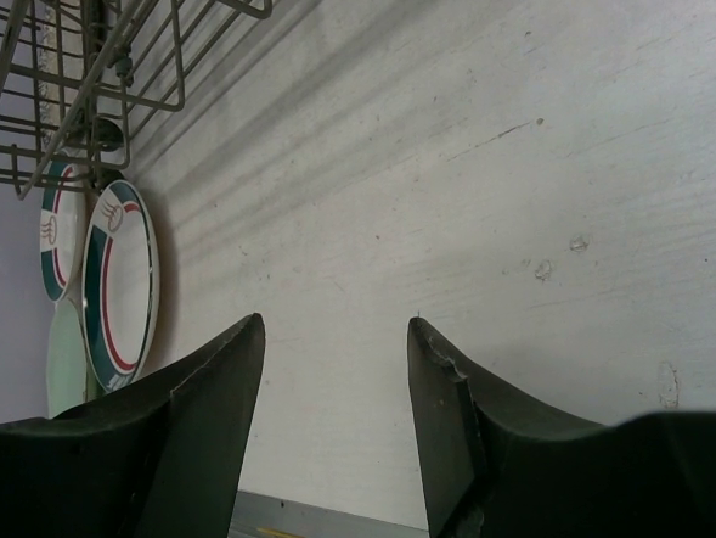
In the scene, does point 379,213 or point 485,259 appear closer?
point 485,259

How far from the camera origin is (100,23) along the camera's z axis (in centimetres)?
54.2

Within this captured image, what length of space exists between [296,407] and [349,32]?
0.684ft

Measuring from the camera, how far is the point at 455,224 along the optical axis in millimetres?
200

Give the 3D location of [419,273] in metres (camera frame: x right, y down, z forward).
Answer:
(0.028, 0.002, 0.213)

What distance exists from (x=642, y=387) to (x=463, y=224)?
8.7cm

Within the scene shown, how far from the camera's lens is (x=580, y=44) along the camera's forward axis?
0.542 ft

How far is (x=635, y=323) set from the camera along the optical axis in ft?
0.490

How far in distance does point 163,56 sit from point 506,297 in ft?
1.265

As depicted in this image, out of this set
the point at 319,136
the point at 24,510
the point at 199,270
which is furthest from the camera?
the point at 199,270

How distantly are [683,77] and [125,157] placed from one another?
46.2 centimetres

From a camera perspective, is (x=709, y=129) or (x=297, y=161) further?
(x=297, y=161)

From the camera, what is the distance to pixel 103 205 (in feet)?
1.609

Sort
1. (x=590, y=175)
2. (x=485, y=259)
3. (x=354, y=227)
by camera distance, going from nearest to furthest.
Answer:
(x=590, y=175)
(x=485, y=259)
(x=354, y=227)

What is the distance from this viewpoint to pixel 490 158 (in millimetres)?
189

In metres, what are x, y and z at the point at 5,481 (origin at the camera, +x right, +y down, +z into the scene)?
(-0.034, 0.020, 0.044)

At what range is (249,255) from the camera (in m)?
0.317

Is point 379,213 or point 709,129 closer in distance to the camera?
point 709,129

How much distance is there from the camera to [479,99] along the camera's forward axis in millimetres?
194

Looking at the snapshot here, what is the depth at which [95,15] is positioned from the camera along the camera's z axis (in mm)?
547

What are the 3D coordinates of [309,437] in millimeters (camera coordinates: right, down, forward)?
(-27, 94, 264)

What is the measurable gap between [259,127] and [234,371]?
9.25 inches

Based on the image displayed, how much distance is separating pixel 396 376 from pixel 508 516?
16.0 cm
